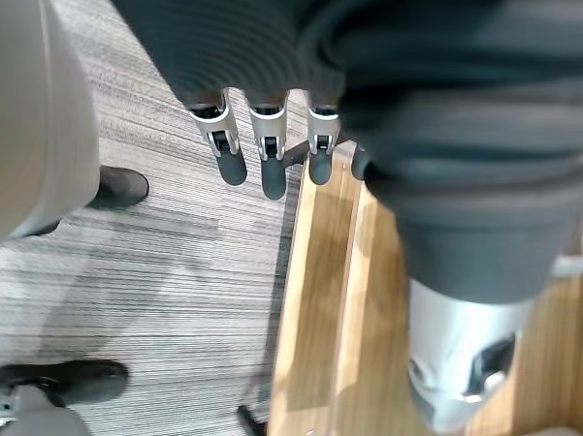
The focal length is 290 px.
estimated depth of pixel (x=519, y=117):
4.8 centimetres
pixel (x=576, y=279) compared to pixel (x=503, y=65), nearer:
pixel (x=503, y=65)
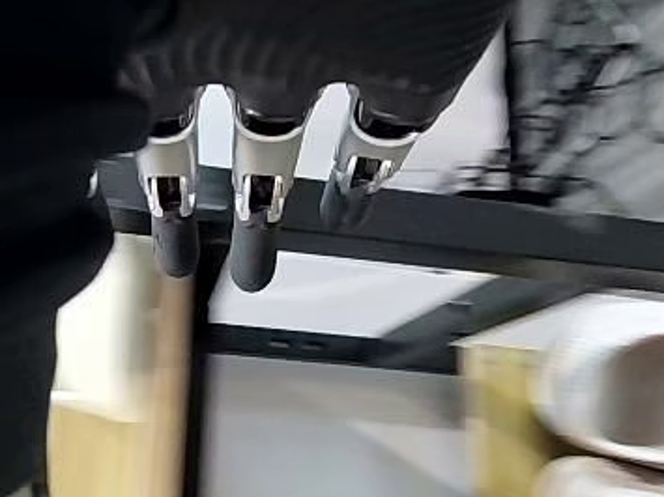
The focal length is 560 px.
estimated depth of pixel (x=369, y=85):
7.2 centimetres
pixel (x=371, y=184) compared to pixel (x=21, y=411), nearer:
pixel (x=21, y=411)
